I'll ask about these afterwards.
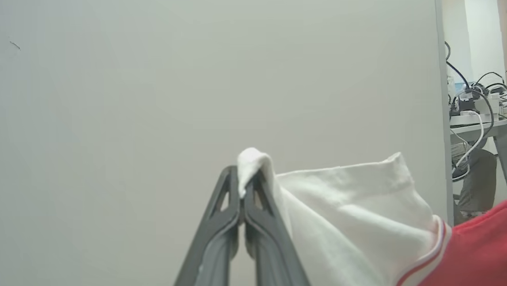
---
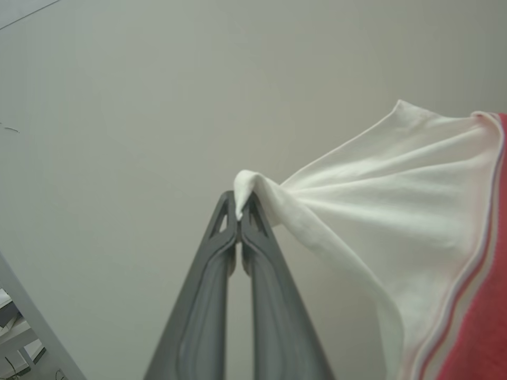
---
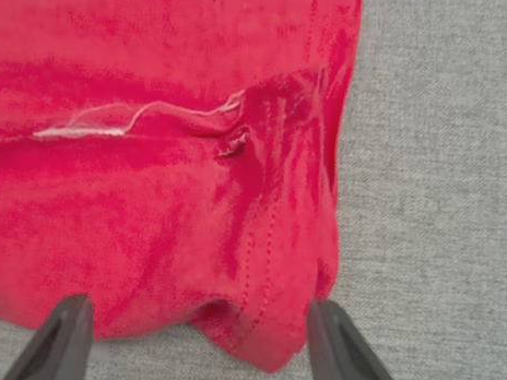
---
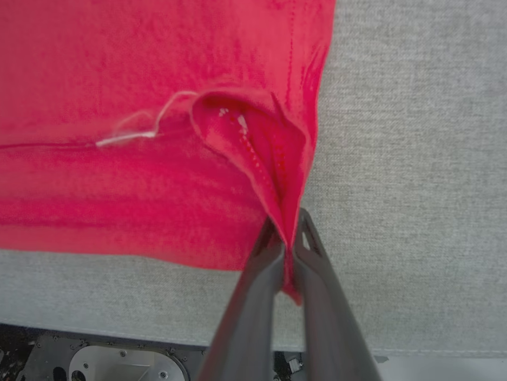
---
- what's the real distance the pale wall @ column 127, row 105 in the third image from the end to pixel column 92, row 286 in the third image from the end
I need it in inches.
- The distance is about 11.9in.
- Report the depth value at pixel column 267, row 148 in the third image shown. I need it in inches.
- Approximately 5.9in.
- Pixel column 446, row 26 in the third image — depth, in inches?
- It's 7.6in away.
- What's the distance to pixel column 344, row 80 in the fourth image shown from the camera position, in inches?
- Around 4.2in.
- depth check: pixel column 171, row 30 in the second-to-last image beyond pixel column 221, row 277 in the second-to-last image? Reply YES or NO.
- YES
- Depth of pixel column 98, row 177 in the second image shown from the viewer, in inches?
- 14.7in, roughly.
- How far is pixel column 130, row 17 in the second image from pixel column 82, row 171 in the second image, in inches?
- roughly 9.5in
